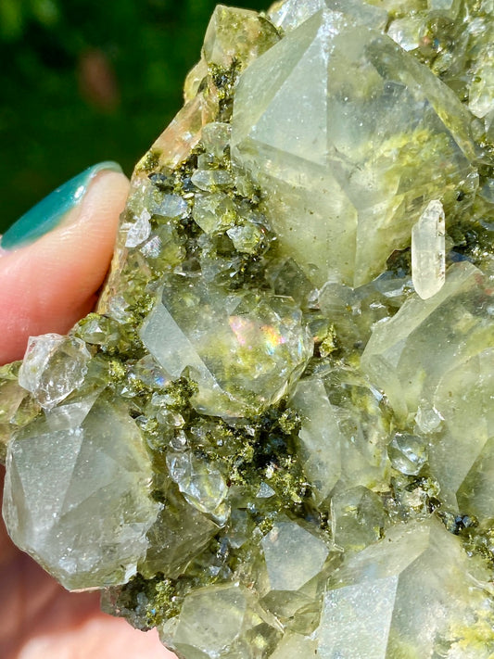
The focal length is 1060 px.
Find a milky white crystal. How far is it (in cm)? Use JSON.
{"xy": [346, 143], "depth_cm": 12.8}
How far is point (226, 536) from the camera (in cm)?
14.8
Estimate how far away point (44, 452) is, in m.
0.137
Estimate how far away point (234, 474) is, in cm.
14.3
